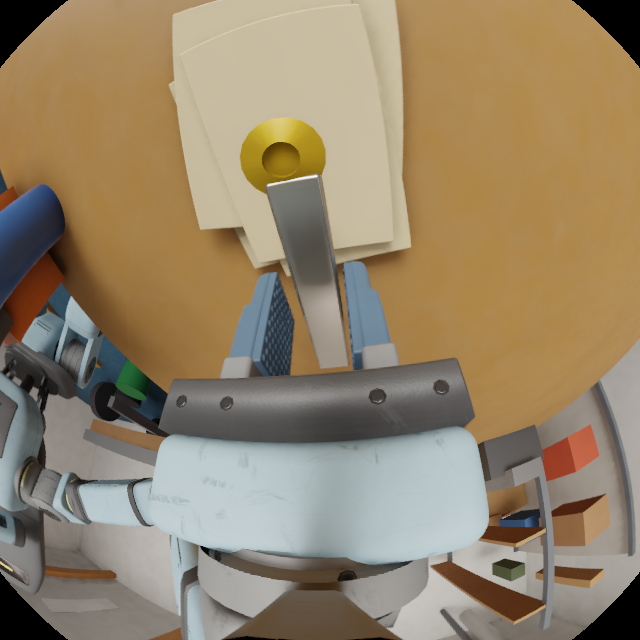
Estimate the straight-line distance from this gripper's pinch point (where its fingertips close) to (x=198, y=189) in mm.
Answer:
106

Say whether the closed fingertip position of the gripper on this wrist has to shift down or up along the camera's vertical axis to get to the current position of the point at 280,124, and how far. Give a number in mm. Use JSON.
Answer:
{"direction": "up", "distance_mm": 53}

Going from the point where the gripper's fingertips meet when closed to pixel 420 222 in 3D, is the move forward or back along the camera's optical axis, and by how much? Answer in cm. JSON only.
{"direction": "forward", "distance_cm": 3.5}

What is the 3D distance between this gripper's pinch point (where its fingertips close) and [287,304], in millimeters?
16

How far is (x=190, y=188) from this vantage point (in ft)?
0.47

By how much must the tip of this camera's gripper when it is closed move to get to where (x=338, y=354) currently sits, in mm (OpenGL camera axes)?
(14, -36, -30)

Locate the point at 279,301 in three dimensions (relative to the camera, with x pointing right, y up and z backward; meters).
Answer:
(-0.019, 0.009, -0.117)

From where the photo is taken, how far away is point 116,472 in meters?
3.41

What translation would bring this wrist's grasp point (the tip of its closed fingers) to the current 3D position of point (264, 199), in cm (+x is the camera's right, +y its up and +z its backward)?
(-3.3, 6.2, -0.8)

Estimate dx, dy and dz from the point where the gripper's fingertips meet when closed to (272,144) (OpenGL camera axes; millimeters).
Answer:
(-15, 49, 60)

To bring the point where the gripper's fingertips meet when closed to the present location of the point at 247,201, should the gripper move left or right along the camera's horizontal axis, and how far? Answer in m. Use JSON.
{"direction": "left", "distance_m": 0.044}

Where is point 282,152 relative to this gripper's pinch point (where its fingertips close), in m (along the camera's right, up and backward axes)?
(-0.011, 0.047, 0.057)

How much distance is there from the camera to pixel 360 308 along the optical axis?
9.1 cm

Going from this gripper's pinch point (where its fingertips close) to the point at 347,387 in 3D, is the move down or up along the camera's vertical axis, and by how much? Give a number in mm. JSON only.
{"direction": "down", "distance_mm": 32}

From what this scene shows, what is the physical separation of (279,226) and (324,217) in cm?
1.8

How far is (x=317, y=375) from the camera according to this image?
2.69 inches

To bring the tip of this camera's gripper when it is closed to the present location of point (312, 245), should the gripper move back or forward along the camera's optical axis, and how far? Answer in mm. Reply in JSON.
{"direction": "back", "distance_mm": 30}

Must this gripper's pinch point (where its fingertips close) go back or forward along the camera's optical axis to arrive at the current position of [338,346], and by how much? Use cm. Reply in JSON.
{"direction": "forward", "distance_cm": 2.3}

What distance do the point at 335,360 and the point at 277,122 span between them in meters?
0.14

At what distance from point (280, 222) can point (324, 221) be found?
18 mm
